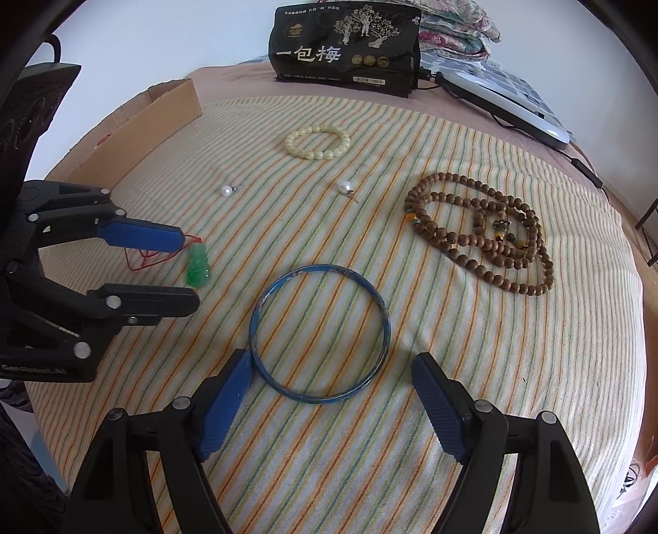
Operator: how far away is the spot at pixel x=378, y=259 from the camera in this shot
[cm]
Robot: 13.8
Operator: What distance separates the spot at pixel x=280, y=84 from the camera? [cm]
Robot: 30.9
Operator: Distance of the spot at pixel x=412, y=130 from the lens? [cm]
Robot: 20.8
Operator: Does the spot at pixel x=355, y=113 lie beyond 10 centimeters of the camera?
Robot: yes
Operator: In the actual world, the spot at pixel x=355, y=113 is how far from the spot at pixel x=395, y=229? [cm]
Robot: 17.3
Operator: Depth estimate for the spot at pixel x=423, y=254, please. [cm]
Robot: 13.9
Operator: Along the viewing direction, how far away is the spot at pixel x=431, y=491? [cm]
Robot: 8.1
